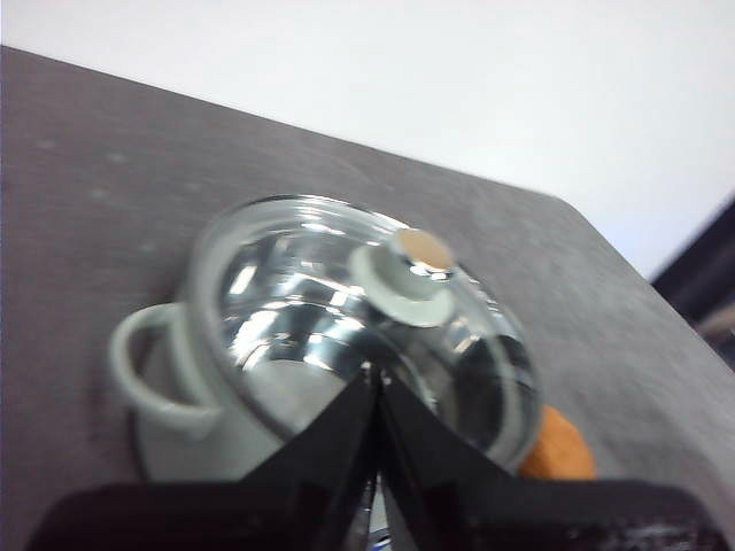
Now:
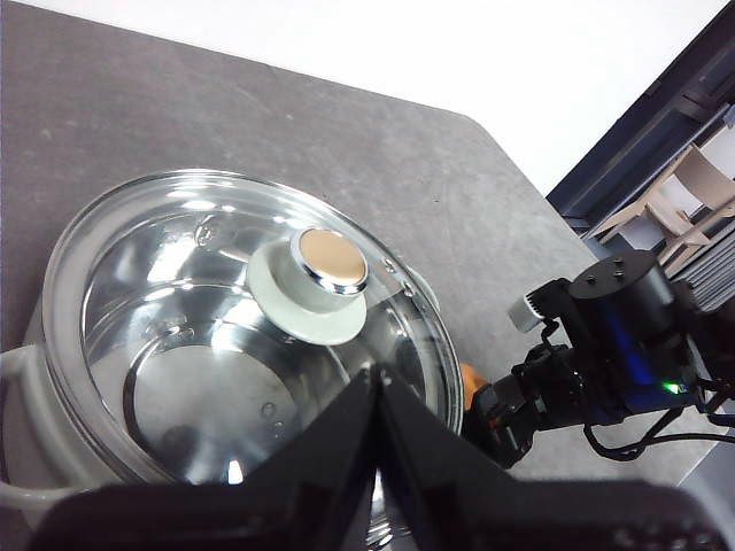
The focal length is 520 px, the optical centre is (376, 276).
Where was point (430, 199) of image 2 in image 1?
[518, 265]
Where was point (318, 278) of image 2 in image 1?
[412, 265]
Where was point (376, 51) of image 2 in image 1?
[469, 135]
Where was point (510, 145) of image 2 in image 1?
[603, 227]
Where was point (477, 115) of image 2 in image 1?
[568, 196]
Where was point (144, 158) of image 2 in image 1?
hidden
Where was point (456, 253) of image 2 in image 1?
[544, 315]
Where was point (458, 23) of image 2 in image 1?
[548, 110]
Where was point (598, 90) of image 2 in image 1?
[696, 174]
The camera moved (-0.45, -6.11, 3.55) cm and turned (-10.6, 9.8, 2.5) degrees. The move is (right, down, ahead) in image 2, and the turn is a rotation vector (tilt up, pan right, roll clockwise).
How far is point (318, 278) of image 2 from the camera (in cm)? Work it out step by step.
Same point in image 1: (412, 265)
Lens distortion: small
With the camera's turn undone = (412, 265) rotated by (10.6, -9.8, -2.5) degrees = (320, 167)
Parallax in y = 167 - 278 = -111 px
Pixels from centre = 167 - 276 = -109 px
Depth = (focal length * move down - pixels from centre * move ahead) / parallax = (520 * (-6.11) - (-109) * 3.55) / (-111) = (-3177.2 - (-386.95)) / (-111) = -2790.25 / (-111) = 25.1 cm
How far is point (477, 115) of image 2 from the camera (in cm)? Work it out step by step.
Same point in image 1: (568, 196)
Lens distortion: small
With the camera's turn undone = (568, 196) rotated by (10.6, -9.8, -2.5) degrees = (473, 93)
Parallax in y = 93 - 115 = -22 px
Pixels from centre = 93 - 276 = -183 px
Depth = (focal length * move down - pixels from centre * move ahead) / parallax = (520 * (-6.11) - (-183) * 3.55) / (-22) = (-3177.2 - (-649.65)) / (-22) = -2527.55 / (-22) = 114.9 cm
